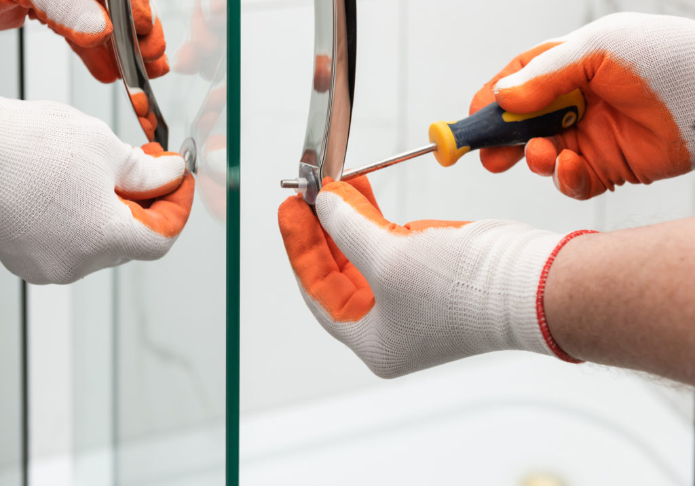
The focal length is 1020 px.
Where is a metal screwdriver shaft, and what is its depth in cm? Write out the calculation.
Pixel: (387, 162)
Endpoints: (341, 178), (436, 145)
Apparent size = √((436 - 341)² + (178 - 145)²) = 101 px
Actual size ≈ 6.3 cm
Depth = focal length · actual size / apparent size = 1020 · 6.3 / 101 = 63.6 cm
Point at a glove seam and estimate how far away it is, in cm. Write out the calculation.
Pixel: (541, 294)
Endpoints: (551, 350), (565, 235)
Apparent size = √((565 - 551)² + (350 - 235)²) = 116 px
Actual size ≈ 6.3 cm
Depth = focal length · actual size / apparent size = 1020 · 6.3 / 116 = 55.4 cm
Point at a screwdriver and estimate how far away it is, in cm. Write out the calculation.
Pixel: (489, 133)
Endpoints: (343, 172), (584, 106)
Apparent size = √((584 - 343)² + (172 - 106)²) = 250 px
Actual size ≈ 16.1 cm
Depth = focal length · actual size / apparent size = 1020 · 16.1 / 250 = 65.7 cm
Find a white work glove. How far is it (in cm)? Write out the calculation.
Pixel: (417, 282)
Endpoints: (286, 248), (576, 361)
Apparent size = √((576 - 286)² + (361 - 248)²) = 311 px
Actual size ≈ 18.3 cm
Depth = focal length · actual size / apparent size = 1020 · 18.3 / 311 = 60.0 cm
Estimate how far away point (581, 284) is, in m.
0.535
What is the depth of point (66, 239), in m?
0.625
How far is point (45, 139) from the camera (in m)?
0.611
